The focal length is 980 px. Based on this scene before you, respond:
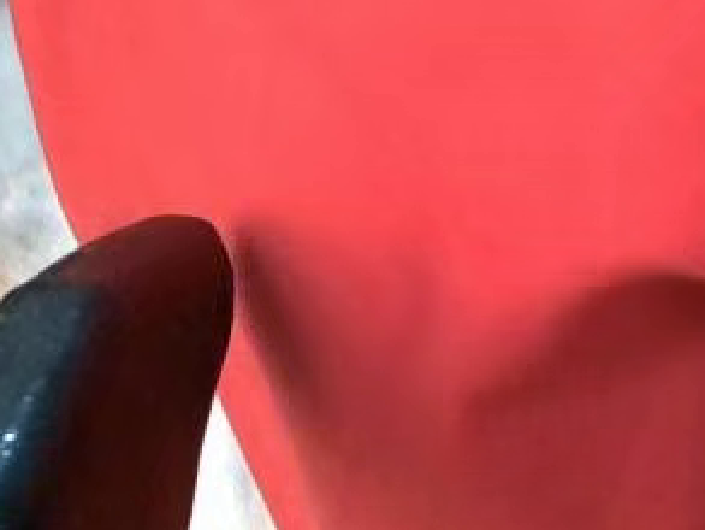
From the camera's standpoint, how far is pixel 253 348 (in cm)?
11.1

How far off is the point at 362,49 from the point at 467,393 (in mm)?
33

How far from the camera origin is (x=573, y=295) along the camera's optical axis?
0.08 meters

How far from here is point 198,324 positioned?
0.08m

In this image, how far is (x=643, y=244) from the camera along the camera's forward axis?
7.3 cm

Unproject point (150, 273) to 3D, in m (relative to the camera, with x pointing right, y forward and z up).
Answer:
(-0.016, 0.077, -0.001)

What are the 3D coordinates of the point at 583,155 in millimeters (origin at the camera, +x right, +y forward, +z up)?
(18, 76, 9)

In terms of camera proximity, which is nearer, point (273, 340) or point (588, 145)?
point (588, 145)

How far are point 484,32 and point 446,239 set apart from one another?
0.061 ft

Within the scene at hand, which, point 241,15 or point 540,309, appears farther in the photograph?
point 241,15

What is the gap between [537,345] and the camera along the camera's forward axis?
8.1 cm

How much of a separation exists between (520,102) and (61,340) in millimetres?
40

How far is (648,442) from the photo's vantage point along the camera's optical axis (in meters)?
0.08

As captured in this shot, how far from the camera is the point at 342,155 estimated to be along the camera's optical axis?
9.5cm

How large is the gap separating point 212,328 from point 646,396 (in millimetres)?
37

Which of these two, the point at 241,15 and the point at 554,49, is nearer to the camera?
the point at 554,49

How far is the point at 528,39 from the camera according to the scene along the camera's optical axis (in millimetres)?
78

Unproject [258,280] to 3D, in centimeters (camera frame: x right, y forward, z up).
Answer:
(-1.0, 10.7, -0.2)

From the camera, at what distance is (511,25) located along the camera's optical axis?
7.9 cm
